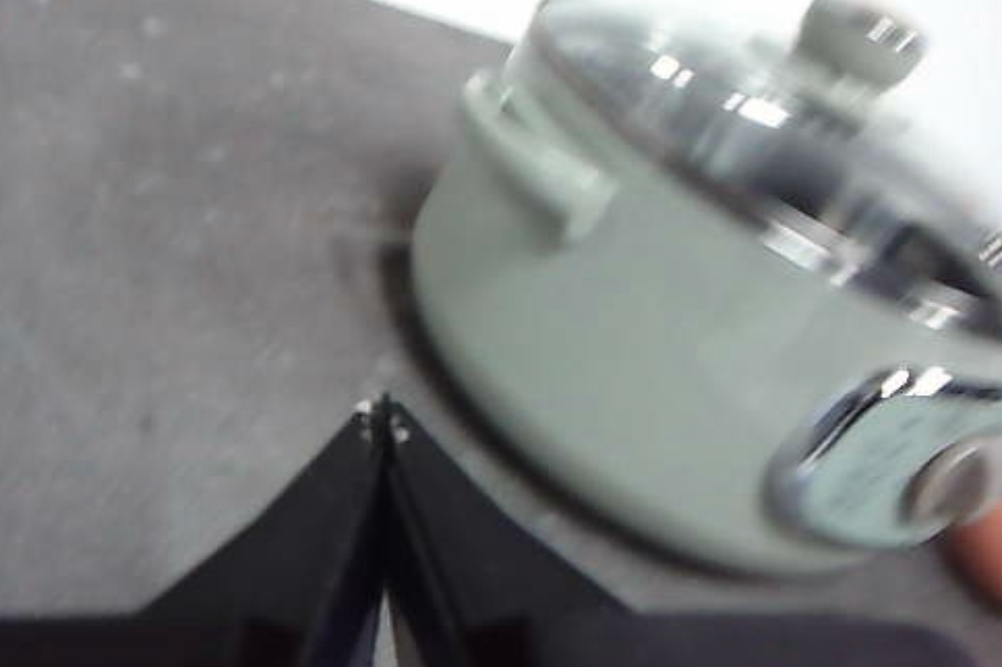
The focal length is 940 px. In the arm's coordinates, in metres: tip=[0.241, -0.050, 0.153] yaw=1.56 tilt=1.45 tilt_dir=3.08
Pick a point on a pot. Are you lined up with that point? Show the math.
Pot: pixel (636, 349)
Where the gripper would land, going straight down: below the picture
Gap right in the picture ≈ 0.115 m
Gap up in the picture ≈ 0.160 m
Picture right, in the arm's axes = (cos(yaw), sin(yaw)) = (cos(1.56), sin(1.56)) = (0.011, 1.000)
Picture up, in the arm's axes = (-sin(yaw), cos(yaw)) = (-1.000, 0.011)
Move = gap right · picture right + gap up · picture up = 0.115 · (0.011, 1.000) + 0.160 · (-1.000, 0.011) = (-0.159, 0.117) m
Goal = tip + move = (0.241, -0.050) + (-0.159, 0.117) = (0.082, 0.067) m
Distance to move = √((-0.159)² + 0.117²) = 0.197 m
Lined up (within 0.02 m)? 0.197 ≥ 0.02, so no
